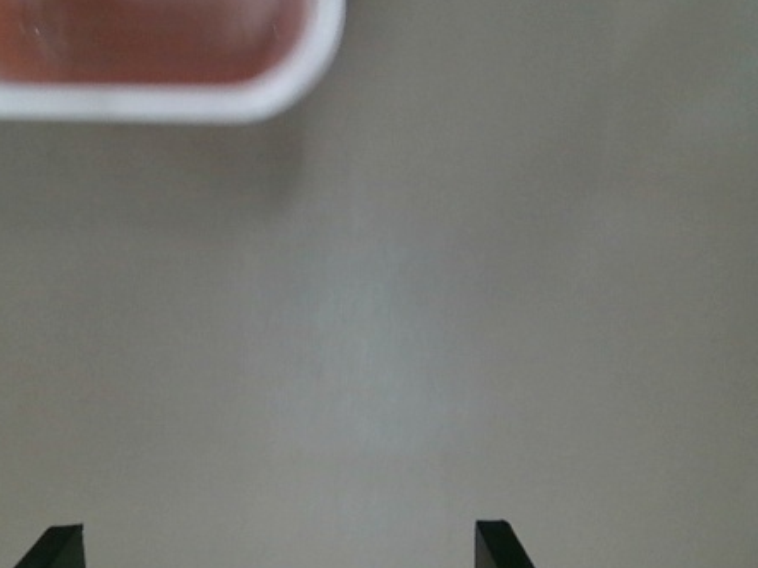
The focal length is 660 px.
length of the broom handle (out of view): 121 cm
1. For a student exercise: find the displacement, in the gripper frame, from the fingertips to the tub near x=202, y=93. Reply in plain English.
For the jaws to reach the tub near x=202, y=93, they need to travel 4.6 centimetres to the left, 13.8 centimetres up and 17.4 centimetres forward.
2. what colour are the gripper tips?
black, or very dark
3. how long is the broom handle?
the broom handle is 121 cm long.
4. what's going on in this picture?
a plain greyish surface seen from above, with part of a rounded-corner container in the top left and two dark gripper tips at the bottom edge.
